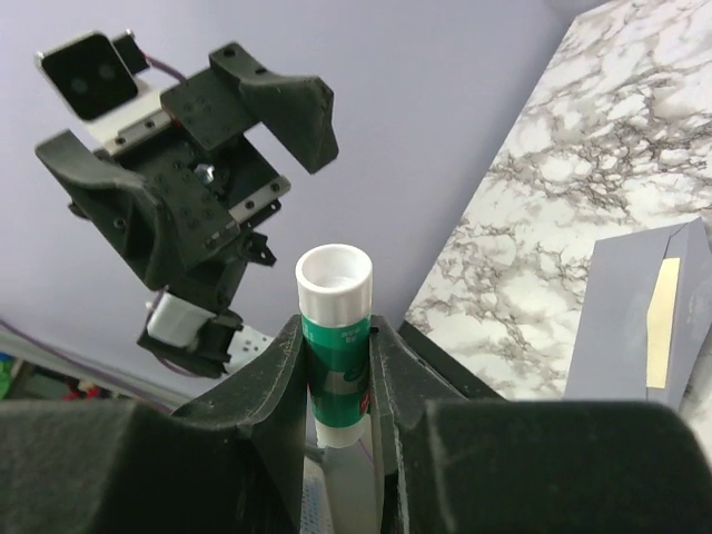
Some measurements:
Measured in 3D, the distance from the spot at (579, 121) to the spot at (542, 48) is 30.2 cm.
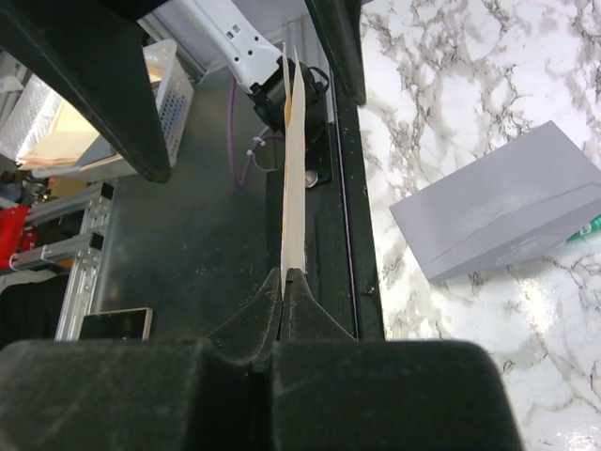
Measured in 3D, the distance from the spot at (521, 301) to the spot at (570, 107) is 24.6 cm.
